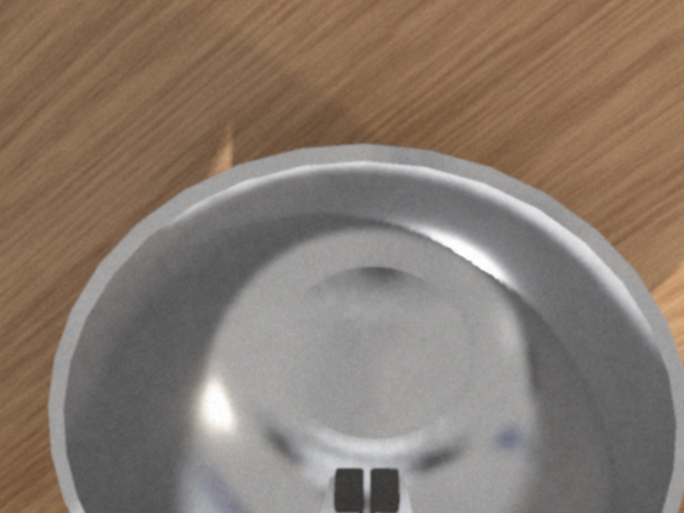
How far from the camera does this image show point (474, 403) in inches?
7.39

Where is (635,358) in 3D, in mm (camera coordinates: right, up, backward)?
(59, -20, -146)

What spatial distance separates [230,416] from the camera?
7.44 inches

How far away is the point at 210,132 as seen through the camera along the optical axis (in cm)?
17.5

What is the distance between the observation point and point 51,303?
19.3 centimetres

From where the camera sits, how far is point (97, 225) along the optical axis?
18.5 cm

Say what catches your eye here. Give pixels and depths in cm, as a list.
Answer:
- bowl (368, 360): 18.7 cm

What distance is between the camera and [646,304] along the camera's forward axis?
0.423ft

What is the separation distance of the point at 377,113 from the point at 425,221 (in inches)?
1.09

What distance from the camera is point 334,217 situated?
0.555 ft

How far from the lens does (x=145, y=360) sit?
0.169 metres

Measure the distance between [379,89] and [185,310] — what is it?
2.66 inches

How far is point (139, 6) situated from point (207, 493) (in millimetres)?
116

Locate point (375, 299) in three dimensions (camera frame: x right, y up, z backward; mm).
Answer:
(8, -11, -181)

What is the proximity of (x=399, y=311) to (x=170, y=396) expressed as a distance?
5.9cm
